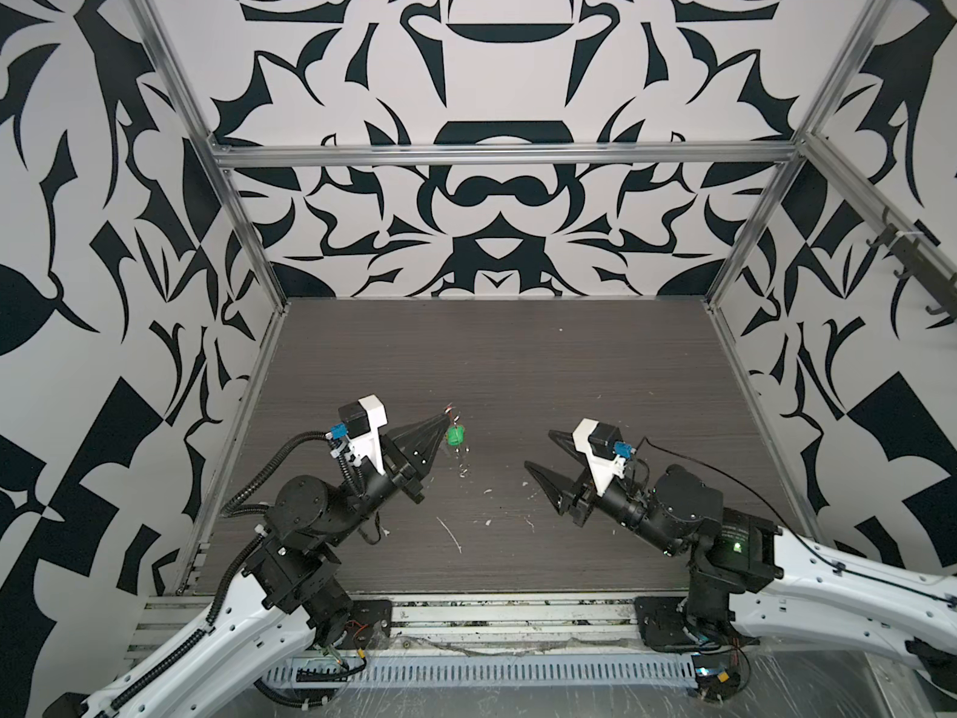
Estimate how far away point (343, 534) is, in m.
0.55
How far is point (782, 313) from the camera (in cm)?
101.2
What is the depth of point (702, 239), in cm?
113.9
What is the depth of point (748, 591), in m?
0.52
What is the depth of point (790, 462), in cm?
98.3
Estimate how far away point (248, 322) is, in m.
1.12
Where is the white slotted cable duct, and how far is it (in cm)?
(624, 669), 71.6 cm
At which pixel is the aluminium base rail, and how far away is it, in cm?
(515, 626), 75.8 cm
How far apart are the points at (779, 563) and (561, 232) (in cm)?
81.9
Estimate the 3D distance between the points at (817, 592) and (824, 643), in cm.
15.0
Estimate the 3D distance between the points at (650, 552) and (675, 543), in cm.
34.9
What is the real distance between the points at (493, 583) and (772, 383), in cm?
75.0
